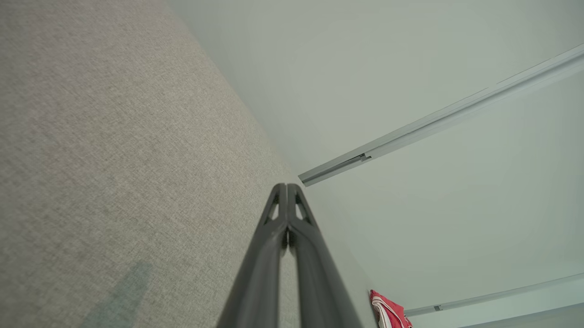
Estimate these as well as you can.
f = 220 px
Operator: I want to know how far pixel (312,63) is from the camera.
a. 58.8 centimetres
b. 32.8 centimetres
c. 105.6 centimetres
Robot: a. 58.8 centimetres
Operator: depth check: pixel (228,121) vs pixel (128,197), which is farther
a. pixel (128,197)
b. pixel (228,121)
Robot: b. pixel (228,121)
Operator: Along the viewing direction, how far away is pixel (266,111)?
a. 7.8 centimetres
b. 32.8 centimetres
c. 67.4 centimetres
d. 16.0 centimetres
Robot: c. 67.4 centimetres
